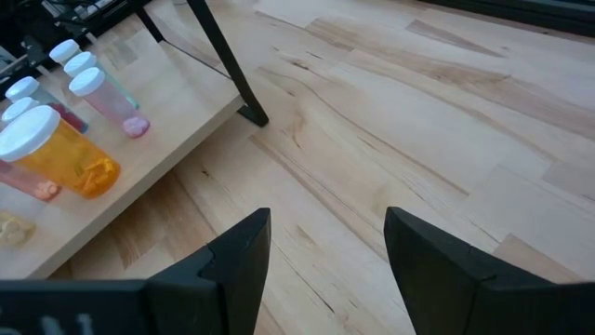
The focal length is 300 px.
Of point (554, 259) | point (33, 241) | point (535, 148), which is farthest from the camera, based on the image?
point (33, 241)

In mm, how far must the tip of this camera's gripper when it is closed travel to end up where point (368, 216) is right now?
112

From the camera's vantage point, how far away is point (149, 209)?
0.922 ft

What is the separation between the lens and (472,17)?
0.295m

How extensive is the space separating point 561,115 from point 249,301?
0.817ft

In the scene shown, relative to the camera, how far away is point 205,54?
0.413 meters

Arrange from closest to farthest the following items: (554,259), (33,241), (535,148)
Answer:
(554,259), (535,148), (33,241)

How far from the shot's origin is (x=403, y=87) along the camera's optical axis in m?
0.271

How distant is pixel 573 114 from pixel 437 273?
0.219 metres

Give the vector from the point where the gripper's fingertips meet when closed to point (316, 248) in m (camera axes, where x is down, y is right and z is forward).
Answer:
(0.037, 0.002, 0.102)

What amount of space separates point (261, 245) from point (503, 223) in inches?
6.55

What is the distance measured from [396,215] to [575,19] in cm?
28.4

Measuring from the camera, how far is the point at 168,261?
0.242 meters

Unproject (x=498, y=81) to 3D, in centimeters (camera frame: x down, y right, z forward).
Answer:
(-7.1, 16.3, 24.4)

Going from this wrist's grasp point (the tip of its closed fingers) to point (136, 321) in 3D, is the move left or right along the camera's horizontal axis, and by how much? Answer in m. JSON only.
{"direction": "left", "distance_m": 0.031}

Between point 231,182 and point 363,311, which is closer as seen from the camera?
point 363,311

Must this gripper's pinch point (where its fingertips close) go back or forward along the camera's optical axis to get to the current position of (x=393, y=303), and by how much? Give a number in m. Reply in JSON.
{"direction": "forward", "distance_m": 0.069}

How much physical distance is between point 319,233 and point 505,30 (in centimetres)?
25.0

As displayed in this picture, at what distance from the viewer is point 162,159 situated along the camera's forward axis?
253mm

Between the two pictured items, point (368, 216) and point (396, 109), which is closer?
point (368, 216)

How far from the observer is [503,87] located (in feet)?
0.786

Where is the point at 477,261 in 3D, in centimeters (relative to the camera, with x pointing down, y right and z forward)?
(2.0, 3.9, 6.6)

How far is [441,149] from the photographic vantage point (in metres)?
0.226

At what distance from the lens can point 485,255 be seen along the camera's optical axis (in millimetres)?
69

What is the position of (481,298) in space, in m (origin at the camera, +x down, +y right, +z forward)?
(0.025, 0.035, 0.057)

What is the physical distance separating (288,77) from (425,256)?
28.4 cm
